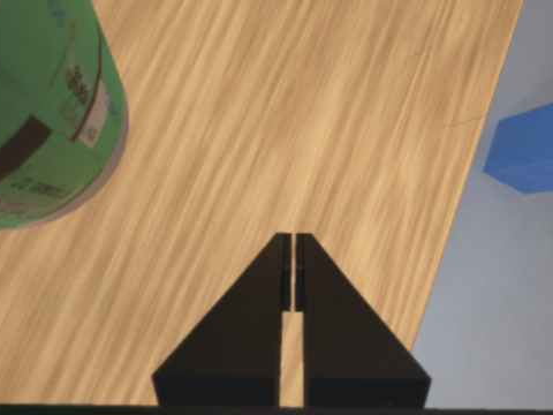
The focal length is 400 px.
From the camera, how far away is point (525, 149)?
1.088 meters

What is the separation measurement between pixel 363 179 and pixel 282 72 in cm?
4.7

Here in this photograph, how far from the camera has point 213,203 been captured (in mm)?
132

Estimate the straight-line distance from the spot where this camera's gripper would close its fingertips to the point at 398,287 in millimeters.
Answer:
44

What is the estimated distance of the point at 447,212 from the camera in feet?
0.499

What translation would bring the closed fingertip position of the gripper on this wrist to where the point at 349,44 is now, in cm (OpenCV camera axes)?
(2.1, -7.5, 1.6)

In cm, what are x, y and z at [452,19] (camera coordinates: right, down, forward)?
(7.0, -7.5, 15.7)

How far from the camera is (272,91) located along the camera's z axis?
138 millimetres

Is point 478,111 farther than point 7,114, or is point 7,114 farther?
point 478,111

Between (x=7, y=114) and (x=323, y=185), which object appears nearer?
(x=7, y=114)

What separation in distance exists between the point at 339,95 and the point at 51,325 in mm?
117

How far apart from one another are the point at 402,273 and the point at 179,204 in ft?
0.272

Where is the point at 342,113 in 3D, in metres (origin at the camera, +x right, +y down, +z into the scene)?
(0.024, -0.034, 0.144)

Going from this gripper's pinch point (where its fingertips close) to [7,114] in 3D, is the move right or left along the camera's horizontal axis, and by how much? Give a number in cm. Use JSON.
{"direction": "left", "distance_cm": 3.9}

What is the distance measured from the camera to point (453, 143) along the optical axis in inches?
6.08

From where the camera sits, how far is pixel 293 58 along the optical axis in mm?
141

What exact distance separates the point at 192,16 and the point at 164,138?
4.2cm

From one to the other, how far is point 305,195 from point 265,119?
0.029 m

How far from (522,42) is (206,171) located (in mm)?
1528

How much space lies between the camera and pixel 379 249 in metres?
0.145

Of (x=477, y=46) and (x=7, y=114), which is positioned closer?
(x=7, y=114)

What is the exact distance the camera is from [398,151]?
14.8cm

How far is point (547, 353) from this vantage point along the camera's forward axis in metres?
1.254

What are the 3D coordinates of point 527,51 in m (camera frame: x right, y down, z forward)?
(0.830, -0.517, 1.297)
